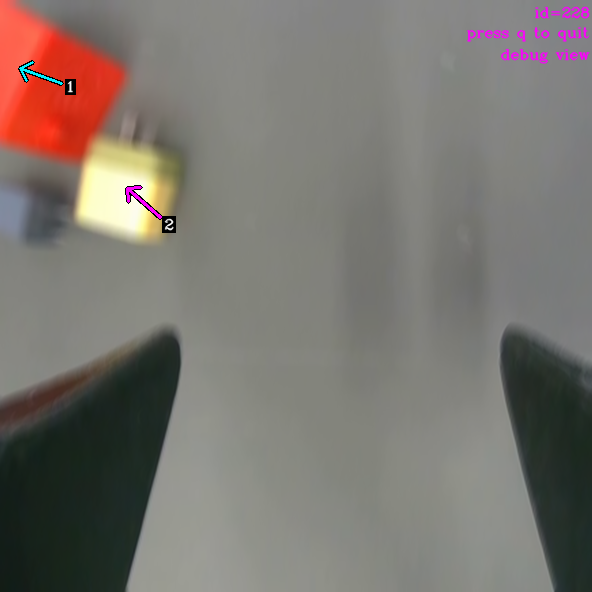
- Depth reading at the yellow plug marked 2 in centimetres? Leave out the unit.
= 27.2
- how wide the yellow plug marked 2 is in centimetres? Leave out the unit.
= 4.9
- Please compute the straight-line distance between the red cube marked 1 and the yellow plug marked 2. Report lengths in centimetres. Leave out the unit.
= 7.0
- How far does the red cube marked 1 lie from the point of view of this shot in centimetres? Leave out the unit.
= 24.5
